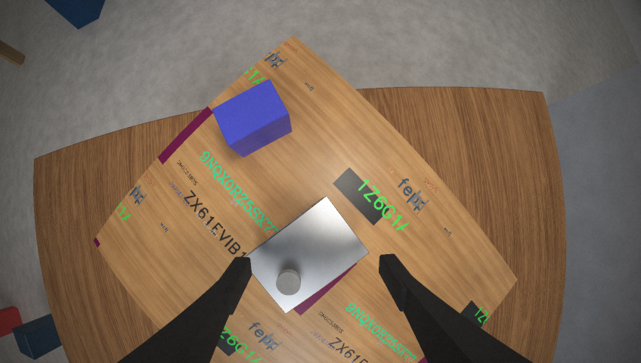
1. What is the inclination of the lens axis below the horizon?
84°
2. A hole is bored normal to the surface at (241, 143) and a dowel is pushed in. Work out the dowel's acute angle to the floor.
1°
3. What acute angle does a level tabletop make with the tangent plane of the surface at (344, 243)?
0°
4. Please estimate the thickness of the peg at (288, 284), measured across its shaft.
1.8 centimeters
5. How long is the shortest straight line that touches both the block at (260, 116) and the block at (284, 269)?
7.0 centimeters
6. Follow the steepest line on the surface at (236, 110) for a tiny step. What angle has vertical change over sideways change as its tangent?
0°
